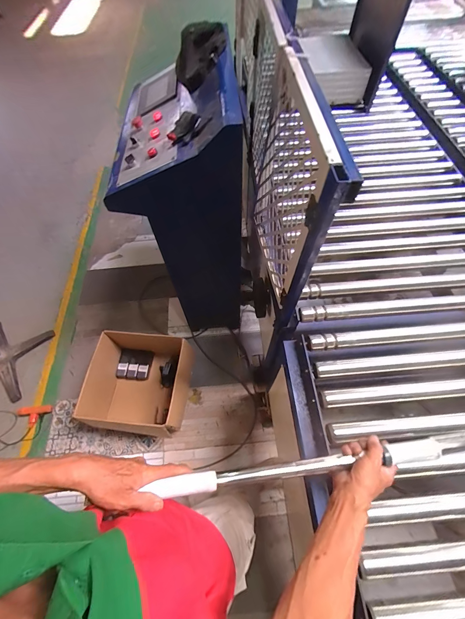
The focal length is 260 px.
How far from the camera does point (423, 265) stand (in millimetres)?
886

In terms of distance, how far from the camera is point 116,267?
6.106ft

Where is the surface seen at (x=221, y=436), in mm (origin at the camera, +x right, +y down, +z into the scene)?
(-57, 647, 1331)

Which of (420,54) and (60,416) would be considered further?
(420,54)

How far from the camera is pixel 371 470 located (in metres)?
0.432

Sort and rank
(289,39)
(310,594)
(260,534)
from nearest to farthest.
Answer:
(310,594), (289,39), (260,534)

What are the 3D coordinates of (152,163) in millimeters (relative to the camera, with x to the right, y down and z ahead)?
(-229, -419, 754)

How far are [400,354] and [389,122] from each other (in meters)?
1.186

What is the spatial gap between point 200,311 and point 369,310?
0.946 metres

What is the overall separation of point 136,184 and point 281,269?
0.469 meters

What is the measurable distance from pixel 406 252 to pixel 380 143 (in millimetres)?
595

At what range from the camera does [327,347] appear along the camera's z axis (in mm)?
739

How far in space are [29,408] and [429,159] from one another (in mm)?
2239

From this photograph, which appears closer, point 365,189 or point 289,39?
point 289,39

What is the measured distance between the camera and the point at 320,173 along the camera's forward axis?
430 mm

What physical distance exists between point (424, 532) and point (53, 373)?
1.713 m

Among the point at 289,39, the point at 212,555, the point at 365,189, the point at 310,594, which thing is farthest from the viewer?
the point at 365,189

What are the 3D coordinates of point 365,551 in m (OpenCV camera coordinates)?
(0.269, 0.490, 0.530)

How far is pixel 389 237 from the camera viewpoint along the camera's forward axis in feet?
3.042

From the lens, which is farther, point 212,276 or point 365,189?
point 212,276

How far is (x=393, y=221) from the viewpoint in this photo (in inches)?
37.88

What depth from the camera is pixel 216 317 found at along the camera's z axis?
1.553 m

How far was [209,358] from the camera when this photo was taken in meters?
1.511
